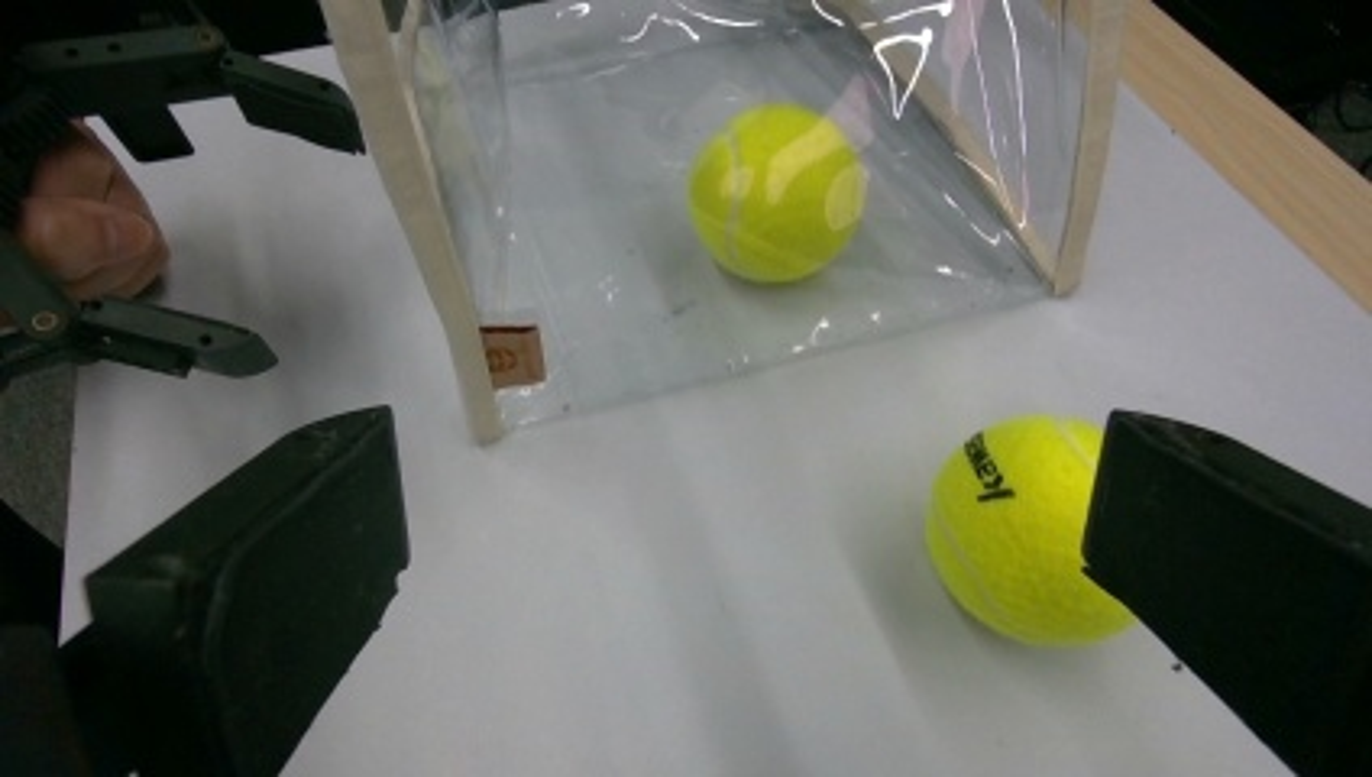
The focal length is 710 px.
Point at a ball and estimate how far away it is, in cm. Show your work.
Location: (1024, 529)
Opposite edges: (1002, 422), (1041, 645)
Span in pixels = √((1041 - 1002)² + (645 - 422)²) = 226 px
Actual span ≈ 6.2 cm
Distance = focal length · actual span / span in pixels = 710 · 6.2 / 226 = 19.5 cm
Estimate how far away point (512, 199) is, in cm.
31.6
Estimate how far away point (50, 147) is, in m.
0.207
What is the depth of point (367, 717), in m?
0.209
